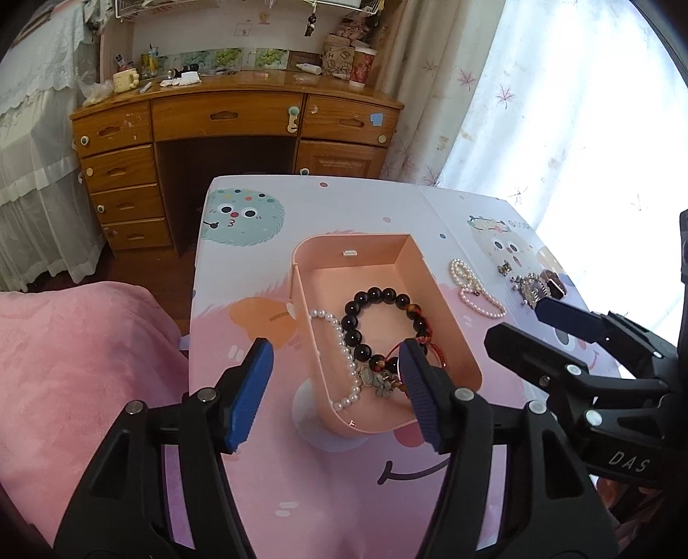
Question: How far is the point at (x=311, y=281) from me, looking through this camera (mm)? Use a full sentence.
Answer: In this image, the depth of the point at (x=311, y=281) is roughly 268 millimeters.

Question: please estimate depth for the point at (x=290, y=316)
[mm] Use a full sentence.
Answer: From where the picture was taken, the point at (x=290, y=316) is about 241 millimeters away.

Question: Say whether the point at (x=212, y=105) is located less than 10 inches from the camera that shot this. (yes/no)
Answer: no

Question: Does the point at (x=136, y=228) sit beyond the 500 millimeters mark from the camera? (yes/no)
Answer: yes

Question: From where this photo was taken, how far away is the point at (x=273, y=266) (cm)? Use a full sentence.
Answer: In this image, the depth of the point at (x=273, y=266) is roughly 27.5 centimeters.

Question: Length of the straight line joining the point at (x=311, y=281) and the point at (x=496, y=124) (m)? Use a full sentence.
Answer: A string stretched from the point at (x=311, y=281) to the point at (x=496, y=124) would measure 0.641 meters.

